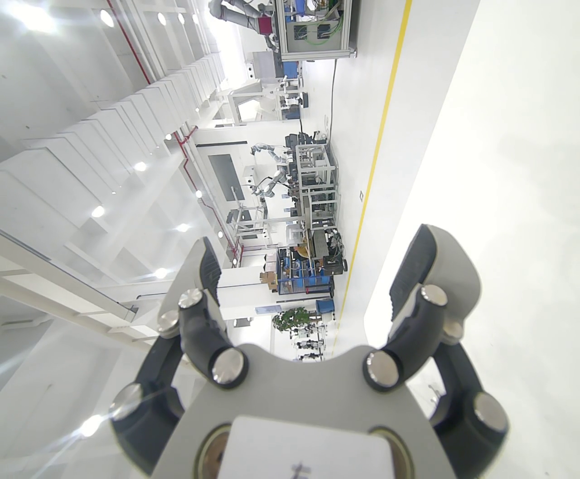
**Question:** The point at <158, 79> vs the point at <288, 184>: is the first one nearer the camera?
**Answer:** no

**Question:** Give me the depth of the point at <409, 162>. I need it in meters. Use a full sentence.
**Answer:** From the lens, the point at <409, 162> is about 1.61 m away.

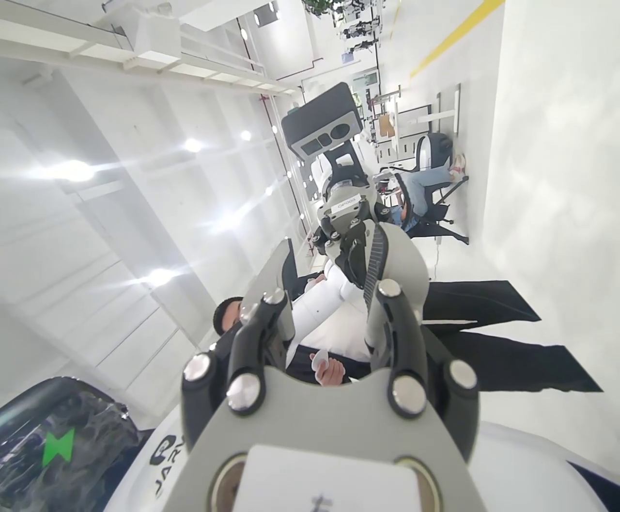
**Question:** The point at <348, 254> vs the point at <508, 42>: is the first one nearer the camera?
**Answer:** yes

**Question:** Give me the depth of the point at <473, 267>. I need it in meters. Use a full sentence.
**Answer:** From the lens, the point at <473, 267> is about 2.37 m away.

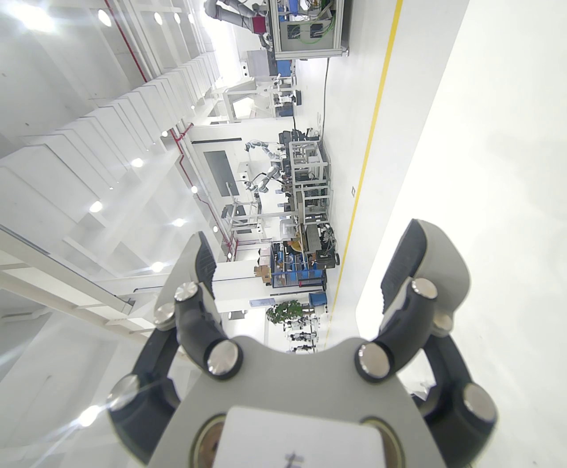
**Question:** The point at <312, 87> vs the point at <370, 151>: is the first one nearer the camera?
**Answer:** no

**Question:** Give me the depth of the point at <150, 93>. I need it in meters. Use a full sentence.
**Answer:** From the lens, the point at <150, 93> is about 4.34 m away.

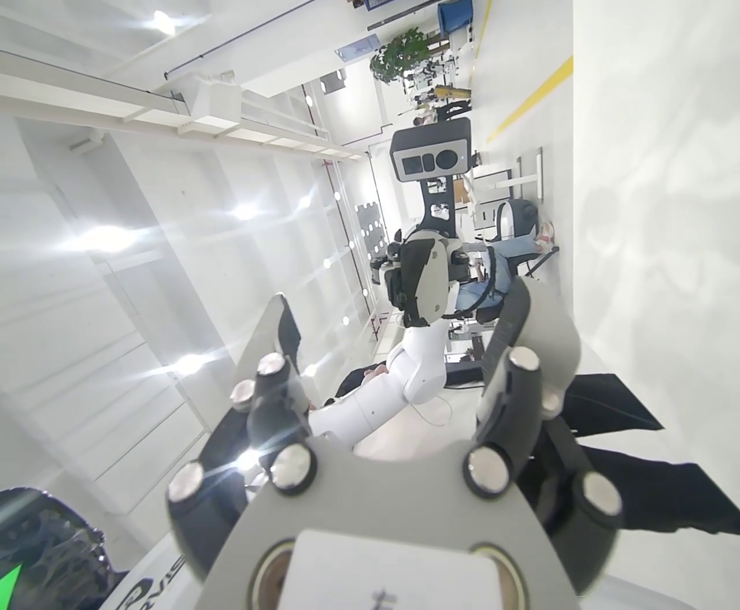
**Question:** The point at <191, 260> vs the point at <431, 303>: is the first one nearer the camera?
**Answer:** no

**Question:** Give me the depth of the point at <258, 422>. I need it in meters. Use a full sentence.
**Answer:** From the lens, the point at <258, 422> is about 0.07 m away.

